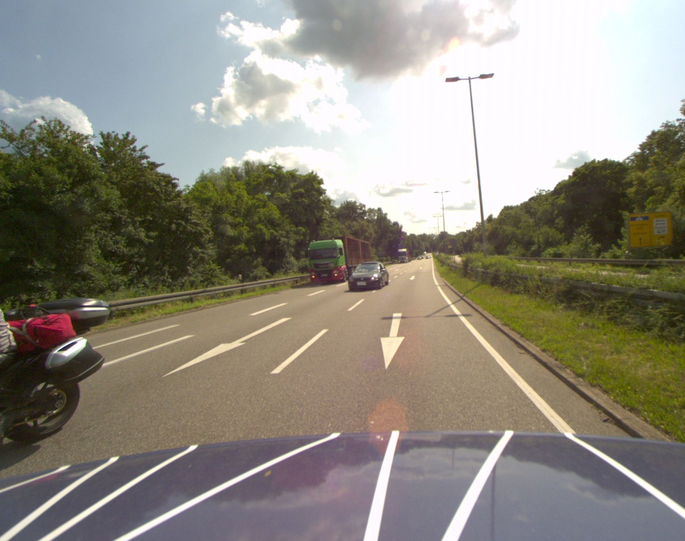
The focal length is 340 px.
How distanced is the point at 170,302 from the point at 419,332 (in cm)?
1065

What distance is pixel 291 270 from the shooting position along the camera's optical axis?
118 feet

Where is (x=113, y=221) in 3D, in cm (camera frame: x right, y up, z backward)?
(-1022, 226, -1737)

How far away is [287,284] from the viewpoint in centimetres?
2734

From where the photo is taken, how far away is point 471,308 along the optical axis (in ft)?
31.4

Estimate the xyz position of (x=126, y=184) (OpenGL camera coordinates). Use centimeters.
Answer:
(-1121, 458, -1999)

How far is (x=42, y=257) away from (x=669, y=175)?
54305 mm

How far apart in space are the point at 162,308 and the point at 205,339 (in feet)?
24.0

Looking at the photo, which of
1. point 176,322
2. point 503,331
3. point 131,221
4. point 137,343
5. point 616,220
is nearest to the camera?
point 503,331

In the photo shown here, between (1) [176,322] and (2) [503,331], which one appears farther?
(1) [176,322]

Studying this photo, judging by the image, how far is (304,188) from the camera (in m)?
42.1

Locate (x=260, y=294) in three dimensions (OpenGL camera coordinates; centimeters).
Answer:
(-453, -136, -2071)

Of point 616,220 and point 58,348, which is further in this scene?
point 616,220

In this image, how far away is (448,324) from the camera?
8.09 meters

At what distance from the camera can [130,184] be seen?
67.5ft

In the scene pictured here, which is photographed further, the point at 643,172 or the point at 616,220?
the point at 616,220

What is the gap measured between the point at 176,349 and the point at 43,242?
9.84 metres

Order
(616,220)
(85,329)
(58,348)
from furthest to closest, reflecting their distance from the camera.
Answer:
(616,220) → (85,329) → (58,348)

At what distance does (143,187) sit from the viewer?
20023 mm

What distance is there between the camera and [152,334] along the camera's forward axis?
10470 mm

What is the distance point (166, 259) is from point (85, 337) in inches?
680

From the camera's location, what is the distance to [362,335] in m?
7.71

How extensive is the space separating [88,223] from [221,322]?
10.2 metres
